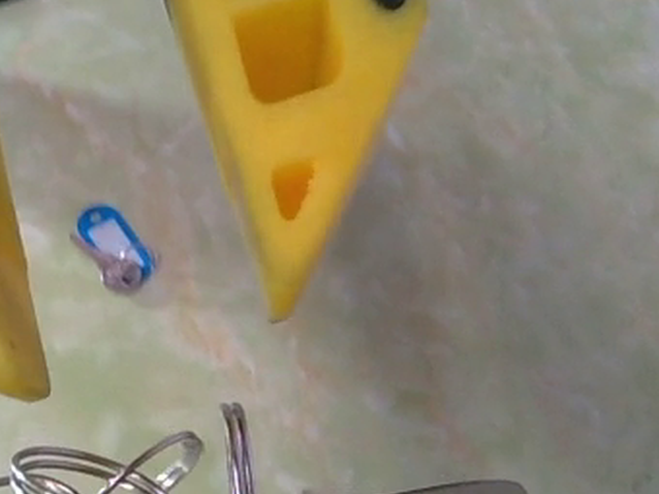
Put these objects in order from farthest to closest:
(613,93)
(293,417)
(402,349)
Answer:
1. (613,93)
2. (402,349)
3. (293,417)

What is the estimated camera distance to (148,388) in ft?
1.055

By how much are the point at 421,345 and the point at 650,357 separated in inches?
4.33

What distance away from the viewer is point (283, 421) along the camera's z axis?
0.326 metres

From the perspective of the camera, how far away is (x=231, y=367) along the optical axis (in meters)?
0.334

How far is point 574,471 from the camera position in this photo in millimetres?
337

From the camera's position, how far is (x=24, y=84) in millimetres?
396

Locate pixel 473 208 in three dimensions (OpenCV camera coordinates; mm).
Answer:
(73, -20, 401)

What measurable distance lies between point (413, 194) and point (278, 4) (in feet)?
1.056

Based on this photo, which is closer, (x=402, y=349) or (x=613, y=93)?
(x=402, y=349)

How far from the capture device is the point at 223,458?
31.2cm

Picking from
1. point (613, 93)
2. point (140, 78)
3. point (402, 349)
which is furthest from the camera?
point (613, 93)

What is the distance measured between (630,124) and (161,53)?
10.54 inches

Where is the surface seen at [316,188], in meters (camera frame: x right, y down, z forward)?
(-0.002, -0.006, 0.084)

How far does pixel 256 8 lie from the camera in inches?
3.18

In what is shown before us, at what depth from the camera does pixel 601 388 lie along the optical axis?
36.0 cm

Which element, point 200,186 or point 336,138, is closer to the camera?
point 336,138

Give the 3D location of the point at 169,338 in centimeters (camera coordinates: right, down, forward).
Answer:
(-7.3, 4.1, 33.5)

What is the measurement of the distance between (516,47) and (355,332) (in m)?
0.219

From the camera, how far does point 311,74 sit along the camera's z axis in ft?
0.309

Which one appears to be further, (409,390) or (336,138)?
(409,390)

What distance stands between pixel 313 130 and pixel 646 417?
1.056 feet

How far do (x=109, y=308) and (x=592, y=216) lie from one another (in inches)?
9.90
